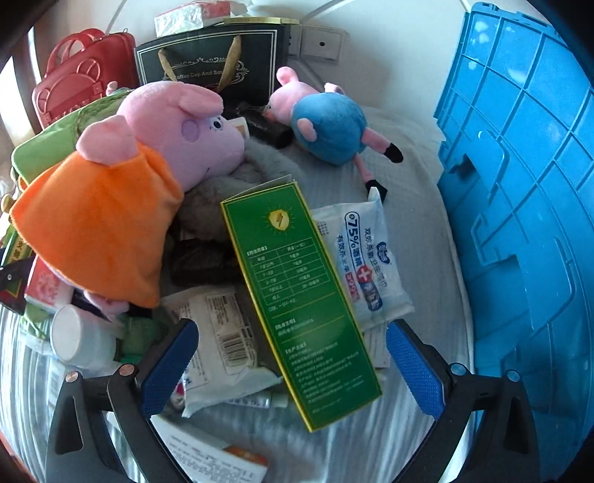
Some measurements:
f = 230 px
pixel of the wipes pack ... (368, 260)
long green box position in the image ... (293, 297)
